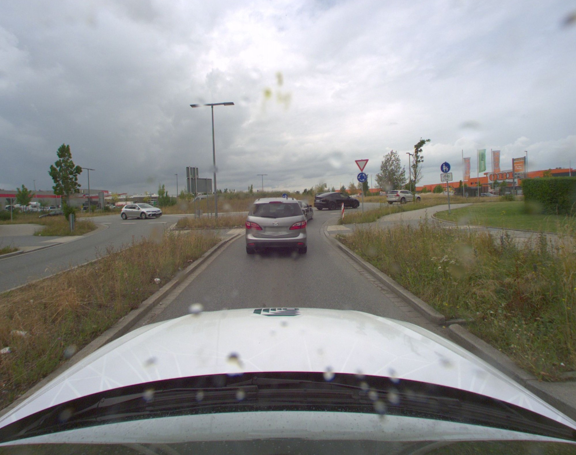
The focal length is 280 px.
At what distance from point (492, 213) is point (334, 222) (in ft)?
26.8

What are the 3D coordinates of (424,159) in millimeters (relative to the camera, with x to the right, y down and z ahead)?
(12008, -5985, 25106)

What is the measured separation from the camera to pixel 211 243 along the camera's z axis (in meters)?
8.72

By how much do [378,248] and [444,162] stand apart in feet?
39.2

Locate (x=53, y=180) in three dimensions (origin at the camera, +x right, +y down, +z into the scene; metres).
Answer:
(-17.76, -3.44, 19.85)

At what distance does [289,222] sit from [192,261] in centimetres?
261

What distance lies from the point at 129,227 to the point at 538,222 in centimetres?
2056

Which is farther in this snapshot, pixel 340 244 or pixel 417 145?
pixel 417 145

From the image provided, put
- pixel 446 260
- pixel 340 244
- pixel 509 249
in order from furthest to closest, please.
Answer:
pixel 340 244
pixel 509 249
pixel 446 260

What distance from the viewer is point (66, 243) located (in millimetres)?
11968

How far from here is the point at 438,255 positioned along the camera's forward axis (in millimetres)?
4539

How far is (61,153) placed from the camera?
1986cm

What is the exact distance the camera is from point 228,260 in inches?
285

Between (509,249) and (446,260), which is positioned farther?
(509,249)

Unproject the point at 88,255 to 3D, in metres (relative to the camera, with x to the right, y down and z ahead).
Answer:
(-6.38, 0.88, 8.67)

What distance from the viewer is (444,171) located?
52.3 feet

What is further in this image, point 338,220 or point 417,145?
point 417,145

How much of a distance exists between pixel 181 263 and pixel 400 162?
65.0 metres

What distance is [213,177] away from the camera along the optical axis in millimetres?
15769

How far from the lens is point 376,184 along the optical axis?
218 feet

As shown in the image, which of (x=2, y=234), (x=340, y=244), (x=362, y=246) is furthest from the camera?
(x=2, y=234)

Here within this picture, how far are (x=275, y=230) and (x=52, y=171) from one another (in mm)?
21681

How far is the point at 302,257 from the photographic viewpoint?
24.6 ft
